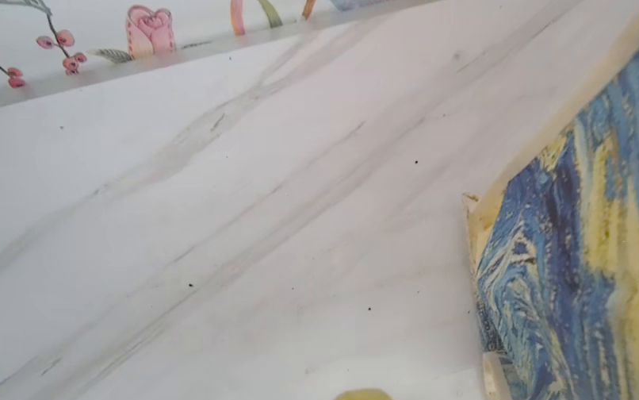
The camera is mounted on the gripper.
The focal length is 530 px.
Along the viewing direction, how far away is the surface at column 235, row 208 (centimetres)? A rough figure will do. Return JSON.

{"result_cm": 47}

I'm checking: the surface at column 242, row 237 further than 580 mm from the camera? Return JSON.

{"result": false}

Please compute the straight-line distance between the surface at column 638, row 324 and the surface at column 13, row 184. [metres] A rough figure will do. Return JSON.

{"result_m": 0.51}

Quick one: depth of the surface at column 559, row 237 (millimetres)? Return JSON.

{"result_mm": 194}

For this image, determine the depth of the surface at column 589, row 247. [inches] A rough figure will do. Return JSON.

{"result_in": 7}

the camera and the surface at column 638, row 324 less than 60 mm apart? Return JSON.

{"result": false}

